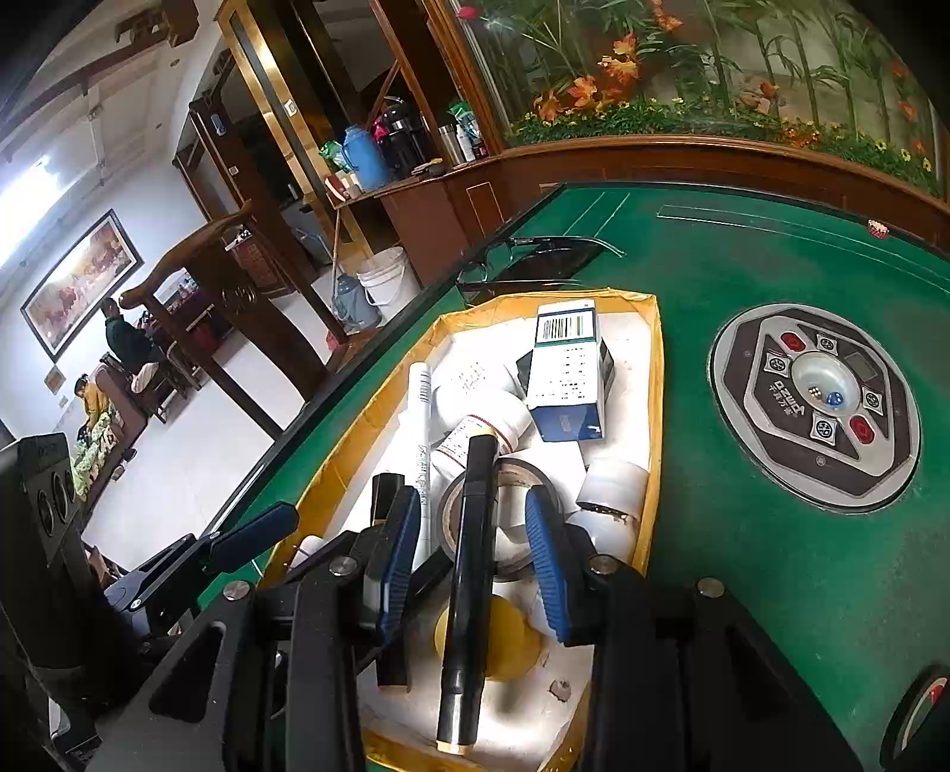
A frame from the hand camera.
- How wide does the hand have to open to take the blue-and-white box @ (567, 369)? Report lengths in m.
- 0.039 metres
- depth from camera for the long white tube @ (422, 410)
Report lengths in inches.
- 8.6 inches
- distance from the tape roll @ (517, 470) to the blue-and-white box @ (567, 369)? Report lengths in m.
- 0.055 metres
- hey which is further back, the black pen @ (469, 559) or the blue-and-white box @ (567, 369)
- the blue-and-white box
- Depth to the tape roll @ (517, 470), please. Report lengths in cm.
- 16.9 centimetres
